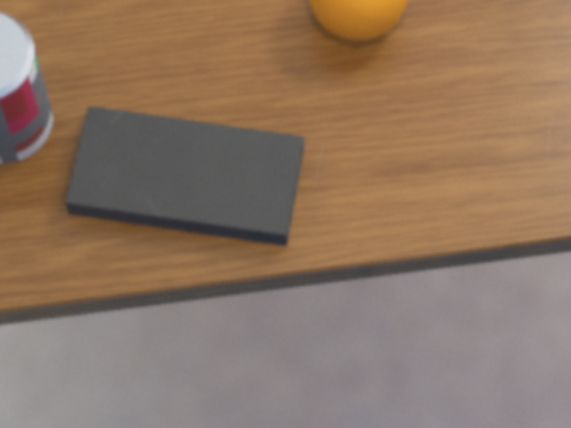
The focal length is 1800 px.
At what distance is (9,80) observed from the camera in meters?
1.253

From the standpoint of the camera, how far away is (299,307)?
7.465ft

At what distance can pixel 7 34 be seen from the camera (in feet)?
4.158

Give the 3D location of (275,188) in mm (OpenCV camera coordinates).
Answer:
(-7, -19, 1315)

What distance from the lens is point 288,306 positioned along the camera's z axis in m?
2.276

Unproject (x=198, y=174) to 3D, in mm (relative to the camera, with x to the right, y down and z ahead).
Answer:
(-64, -29, 1320)

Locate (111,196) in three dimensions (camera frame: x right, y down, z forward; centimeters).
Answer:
(-12.7, -1.2, 131.4)

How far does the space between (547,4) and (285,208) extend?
27.5cm

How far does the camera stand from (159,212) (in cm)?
130.8

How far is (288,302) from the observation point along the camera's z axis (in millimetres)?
2278

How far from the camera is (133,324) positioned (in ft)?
7.441

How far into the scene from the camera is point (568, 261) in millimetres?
2297

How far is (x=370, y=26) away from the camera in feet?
4.408
